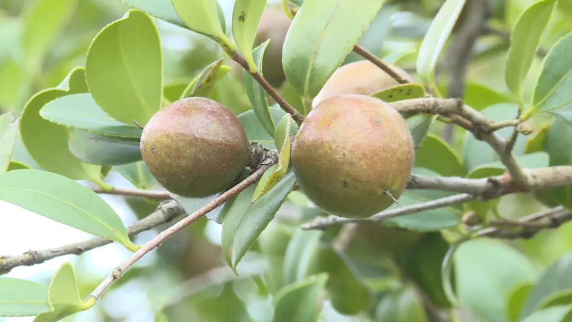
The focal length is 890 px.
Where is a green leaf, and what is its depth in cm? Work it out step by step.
Location: (126, 68)
Edges: (126, 123), (127, 12)
Apparent span = √((127 − 126)² + (123 − 12)²) = 111 px
Physical span ≈ 3.8 cm
Distance = focal length × physical span ÷ apparent span = 890 × 3.8 ÷ 111 = 30.5 cm
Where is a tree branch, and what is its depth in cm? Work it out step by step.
Location: (178, 227)
Edges: (87, 296), (274, 161)
Apparent span = √((274 − 87)² + (296 − 161)²) = 231 px
Physical span ≈ 6.5 cm
Distance = focal length × physical span ÷ apparent span = 890 × 6.5 ÷ 231 = 25.0 cm
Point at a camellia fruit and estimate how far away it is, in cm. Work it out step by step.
Location: (353, 155)
Edges: (342, 215), (365, 95)
Apparent span = √((365 − 342)² + (215 − 95)²) = 122 px
Physical span ≈ 3.5 cm
Distance = focal length × physical span ÷ apparent span = 890 × 3.5 ÷ 122 = 25.5 cm
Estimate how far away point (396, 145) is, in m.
0.255
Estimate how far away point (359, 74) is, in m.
0.329
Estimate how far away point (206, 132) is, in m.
0.270
